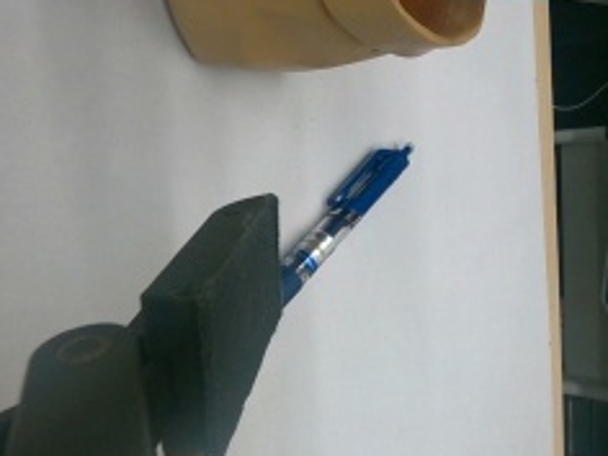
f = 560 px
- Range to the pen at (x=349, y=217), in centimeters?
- 22.1 cm.
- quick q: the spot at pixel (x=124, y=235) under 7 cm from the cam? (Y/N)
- N.
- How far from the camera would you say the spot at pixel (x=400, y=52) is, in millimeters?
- Roughly 149 mm from the viewpoint.
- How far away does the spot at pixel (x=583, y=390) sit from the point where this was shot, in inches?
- I'd say 61.1 in.
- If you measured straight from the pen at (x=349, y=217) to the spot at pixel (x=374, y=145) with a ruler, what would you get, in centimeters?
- 4.4 cm
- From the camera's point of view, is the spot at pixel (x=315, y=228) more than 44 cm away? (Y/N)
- N.
